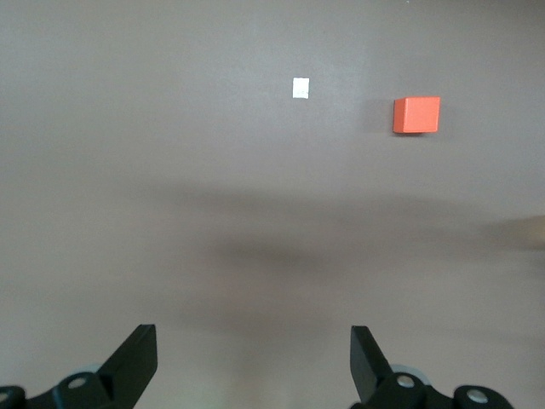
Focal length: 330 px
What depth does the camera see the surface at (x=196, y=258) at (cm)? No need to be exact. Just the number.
58

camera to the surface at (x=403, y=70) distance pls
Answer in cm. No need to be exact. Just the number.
50

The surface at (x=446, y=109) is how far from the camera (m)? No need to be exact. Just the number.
0.51

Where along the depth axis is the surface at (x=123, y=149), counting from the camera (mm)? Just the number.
536

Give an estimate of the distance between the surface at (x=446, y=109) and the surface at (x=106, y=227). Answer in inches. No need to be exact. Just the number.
23

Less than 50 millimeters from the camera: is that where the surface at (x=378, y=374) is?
no

